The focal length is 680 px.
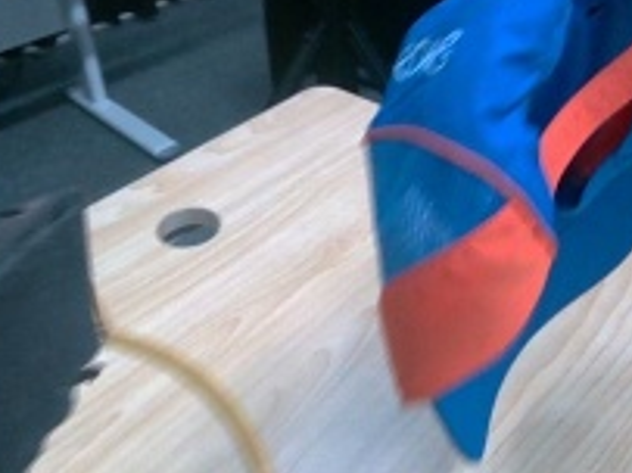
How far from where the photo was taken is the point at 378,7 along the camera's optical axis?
171.5 cm

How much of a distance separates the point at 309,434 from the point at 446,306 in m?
0.23

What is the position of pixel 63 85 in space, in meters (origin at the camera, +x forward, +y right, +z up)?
(2.032, -0.768, 0.461)

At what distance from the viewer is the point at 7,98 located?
1996 millimetres

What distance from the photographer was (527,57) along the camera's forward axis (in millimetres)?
171

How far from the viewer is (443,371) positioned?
199 mm

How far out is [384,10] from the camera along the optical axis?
67.06 inches

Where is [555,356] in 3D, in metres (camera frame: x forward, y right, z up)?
(0.428, 0.150, -0.075)

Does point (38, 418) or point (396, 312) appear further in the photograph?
point (396, 312)

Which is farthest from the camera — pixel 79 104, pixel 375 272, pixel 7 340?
pixel 79 104

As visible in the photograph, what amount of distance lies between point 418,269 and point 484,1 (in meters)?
0.07

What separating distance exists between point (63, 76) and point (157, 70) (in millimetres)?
289

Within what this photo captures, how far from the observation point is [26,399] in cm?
7.9

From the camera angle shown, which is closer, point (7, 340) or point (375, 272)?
point (7, 340)

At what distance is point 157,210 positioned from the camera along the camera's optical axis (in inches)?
21.98

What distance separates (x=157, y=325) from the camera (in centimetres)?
45.9

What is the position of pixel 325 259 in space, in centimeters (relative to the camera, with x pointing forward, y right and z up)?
(50.4, 0.7, -1.7)

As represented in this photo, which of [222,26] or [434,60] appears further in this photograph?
[222,26]

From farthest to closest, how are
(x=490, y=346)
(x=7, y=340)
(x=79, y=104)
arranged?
(x=79, y=104) → (x=490, y=346) → (x=7, y=340)

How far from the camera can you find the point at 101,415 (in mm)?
405

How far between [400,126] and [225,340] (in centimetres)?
28.5

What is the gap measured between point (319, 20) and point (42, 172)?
2.582 ft

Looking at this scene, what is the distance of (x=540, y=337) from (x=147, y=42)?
2.10 meters
